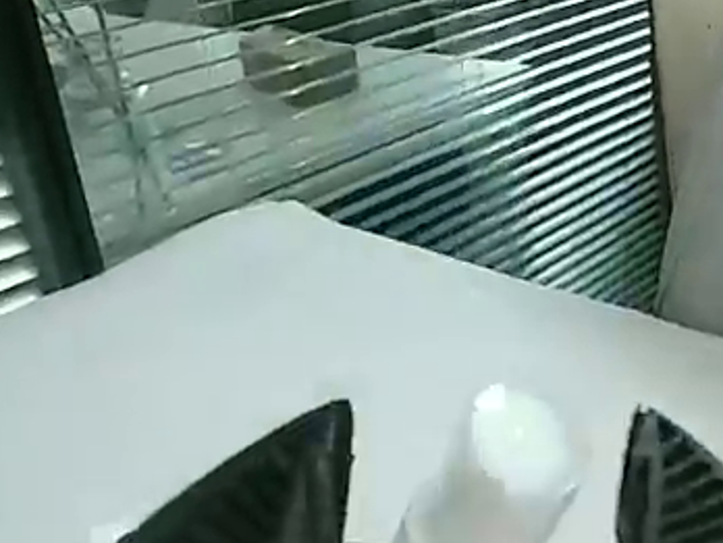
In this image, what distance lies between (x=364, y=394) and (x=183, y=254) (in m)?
0.266

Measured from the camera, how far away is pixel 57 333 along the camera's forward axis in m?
0.661

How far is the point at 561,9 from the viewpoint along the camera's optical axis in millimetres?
1135

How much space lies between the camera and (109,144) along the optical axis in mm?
785

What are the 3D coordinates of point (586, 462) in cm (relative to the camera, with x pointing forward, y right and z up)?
(46.3, 11.1, -9.4)

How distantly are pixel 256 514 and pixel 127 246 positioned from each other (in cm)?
73.7

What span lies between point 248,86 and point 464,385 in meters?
0.435

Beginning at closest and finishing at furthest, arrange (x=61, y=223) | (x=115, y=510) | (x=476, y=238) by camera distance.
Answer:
(x=115, y=510) < (x=61, y=223) < (x=476, y=238)

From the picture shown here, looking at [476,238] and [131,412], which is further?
[476,238]

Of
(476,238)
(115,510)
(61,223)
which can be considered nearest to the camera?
(115,510)

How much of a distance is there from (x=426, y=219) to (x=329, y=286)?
40.9 cm

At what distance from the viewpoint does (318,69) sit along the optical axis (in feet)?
3.011

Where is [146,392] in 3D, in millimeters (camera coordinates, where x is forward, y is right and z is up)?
(579, -130, -73)

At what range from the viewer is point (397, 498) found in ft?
1.507

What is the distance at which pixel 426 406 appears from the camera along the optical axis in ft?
1.720

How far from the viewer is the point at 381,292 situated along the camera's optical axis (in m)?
0.650

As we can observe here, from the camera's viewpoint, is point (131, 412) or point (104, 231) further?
point (104, 231)

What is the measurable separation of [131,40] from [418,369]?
39.4cm

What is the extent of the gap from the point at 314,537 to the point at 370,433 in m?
0.395

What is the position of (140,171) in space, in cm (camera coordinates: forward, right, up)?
(81.2, -18.9, 8.5)

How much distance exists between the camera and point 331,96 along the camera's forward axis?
0.935 meters

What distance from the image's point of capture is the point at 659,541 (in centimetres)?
9.8

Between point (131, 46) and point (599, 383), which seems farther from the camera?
point (131, 46)
